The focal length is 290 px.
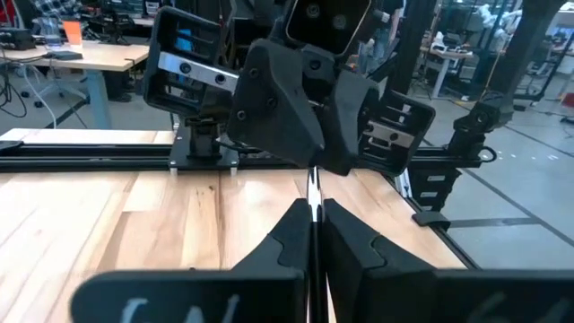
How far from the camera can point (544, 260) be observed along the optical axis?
170.8cm

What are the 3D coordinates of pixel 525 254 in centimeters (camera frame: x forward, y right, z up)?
(173.5, 142.3, -54.4)

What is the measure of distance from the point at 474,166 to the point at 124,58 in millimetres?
1730

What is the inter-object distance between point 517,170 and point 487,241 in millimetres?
1454

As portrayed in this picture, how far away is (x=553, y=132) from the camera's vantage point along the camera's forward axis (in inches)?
152.27

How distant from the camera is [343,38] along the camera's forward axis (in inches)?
7.37

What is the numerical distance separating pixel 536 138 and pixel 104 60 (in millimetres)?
4557

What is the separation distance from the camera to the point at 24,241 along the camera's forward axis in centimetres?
35.4

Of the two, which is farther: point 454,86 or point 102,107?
point 454,86

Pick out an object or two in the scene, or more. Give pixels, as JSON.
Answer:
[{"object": "thin makeup brush", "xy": [312, 190]}]

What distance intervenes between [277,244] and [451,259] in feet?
1.41

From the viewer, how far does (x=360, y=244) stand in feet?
0.23

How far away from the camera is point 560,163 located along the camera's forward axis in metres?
3.07

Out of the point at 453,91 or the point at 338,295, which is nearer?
the point at 338,295

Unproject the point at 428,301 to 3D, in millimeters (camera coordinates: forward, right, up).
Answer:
(38, 18, -18)

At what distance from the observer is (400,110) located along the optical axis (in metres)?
0.20

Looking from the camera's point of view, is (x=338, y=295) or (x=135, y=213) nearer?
(x=338, y=295)

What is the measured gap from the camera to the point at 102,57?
5.079ft
